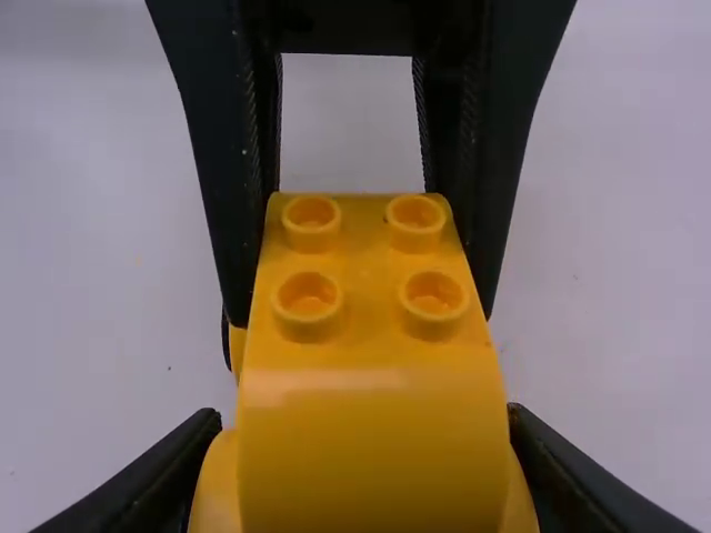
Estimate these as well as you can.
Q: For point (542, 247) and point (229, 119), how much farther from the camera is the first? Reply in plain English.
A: 0.090 m, approximately.
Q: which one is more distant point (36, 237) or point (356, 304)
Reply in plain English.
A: Probably point (36, 237).
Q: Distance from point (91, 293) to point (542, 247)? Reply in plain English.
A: It's about 0.150 m.
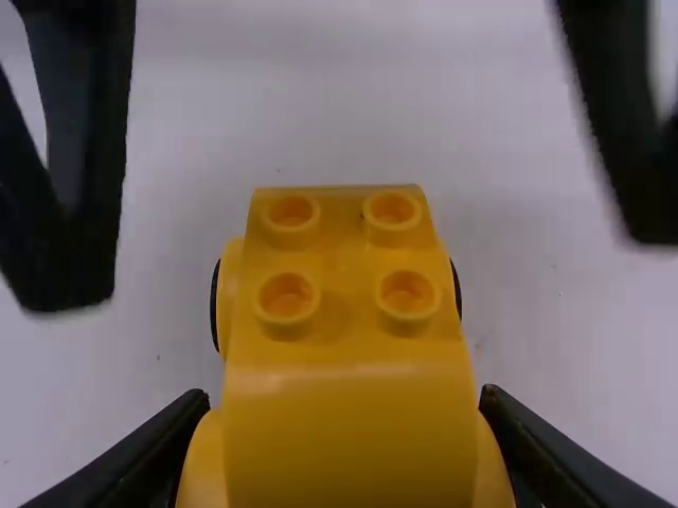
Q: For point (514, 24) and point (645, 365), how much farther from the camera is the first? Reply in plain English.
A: 0.159 m, approximately.
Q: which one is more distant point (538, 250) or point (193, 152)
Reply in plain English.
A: Probably point (193, 152).
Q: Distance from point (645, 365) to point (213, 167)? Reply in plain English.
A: It's about 0.165 m.
